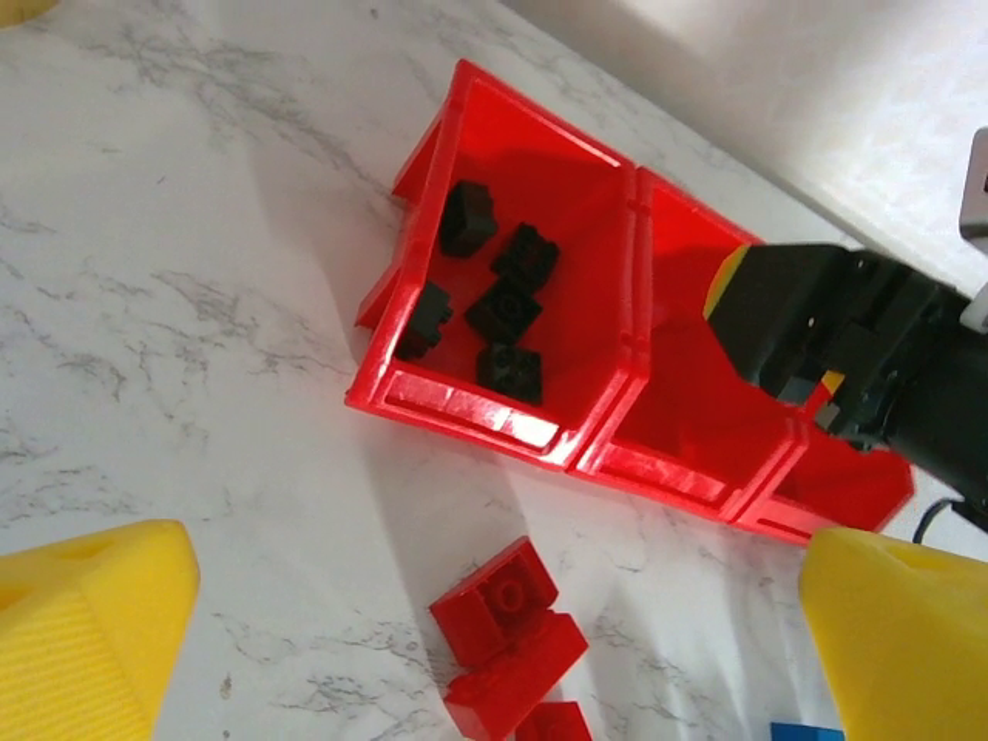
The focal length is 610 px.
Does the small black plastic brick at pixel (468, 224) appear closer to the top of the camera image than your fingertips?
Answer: Yep.
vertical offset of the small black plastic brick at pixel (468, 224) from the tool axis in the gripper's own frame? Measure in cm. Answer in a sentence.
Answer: The up/down move of the end effector in its own frame that lines it up with the small black plastic brick at pixel (468, 224) is 2.3 centimetres down.
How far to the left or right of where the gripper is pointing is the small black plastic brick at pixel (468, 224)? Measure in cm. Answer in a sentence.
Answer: Taken left-right from the claw, the small black plastic brick at pixel (468, 224) is located 1.9 centimetres left.
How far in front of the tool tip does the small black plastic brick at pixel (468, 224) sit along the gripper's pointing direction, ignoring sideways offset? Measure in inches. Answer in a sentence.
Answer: The axial distance from the jaws to the small black plastic brick at pixel (468, 224) is 10.3 inches.
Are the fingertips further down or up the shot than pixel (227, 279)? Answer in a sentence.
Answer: In the shot, the fingertips appear further down.
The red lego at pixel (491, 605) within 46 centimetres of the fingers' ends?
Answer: Yep
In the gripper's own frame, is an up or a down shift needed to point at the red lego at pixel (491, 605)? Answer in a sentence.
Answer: In gripper coordinates, the vertical direction toward the red lego at pixel (491, 605) is down.
